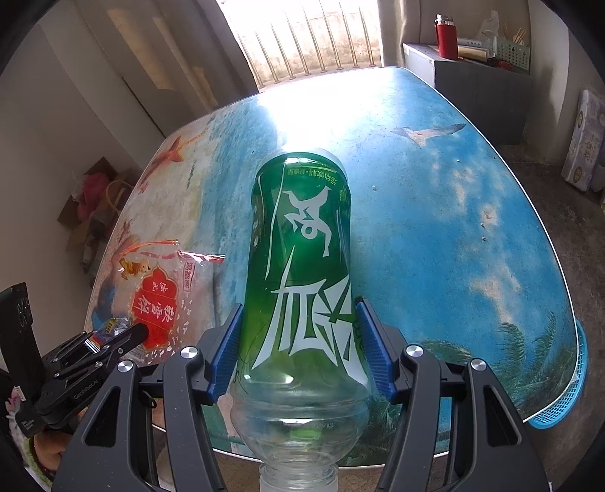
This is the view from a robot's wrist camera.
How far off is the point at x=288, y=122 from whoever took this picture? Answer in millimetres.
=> 307 mm or so.
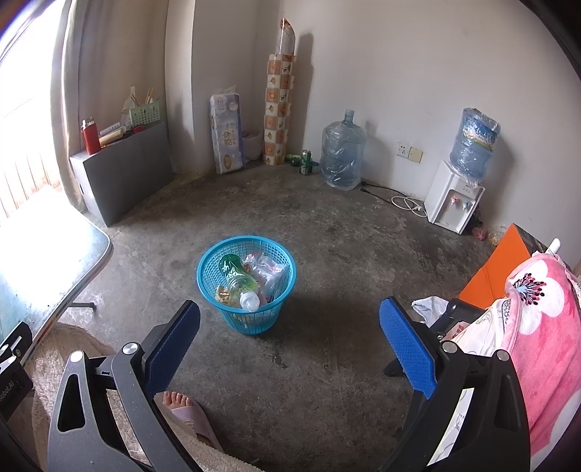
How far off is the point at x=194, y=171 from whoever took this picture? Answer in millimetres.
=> 1333 mm or so.
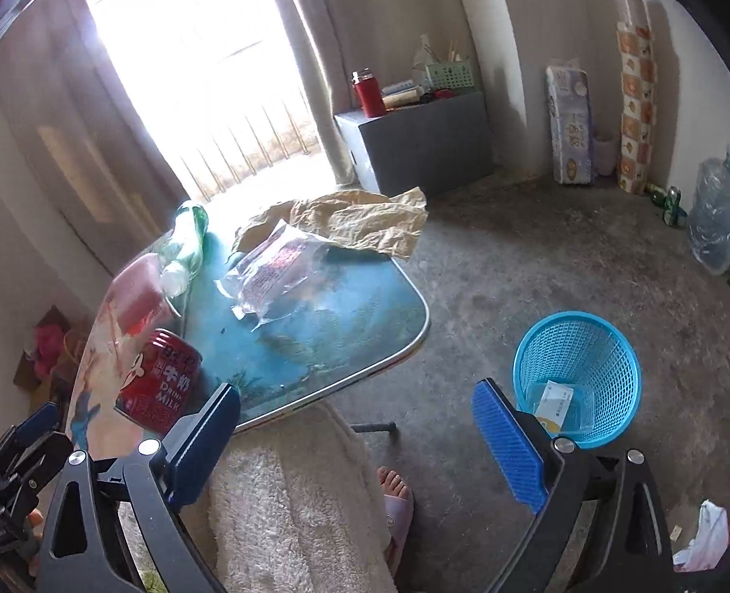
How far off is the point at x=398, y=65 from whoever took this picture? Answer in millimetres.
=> 992 mm or so.
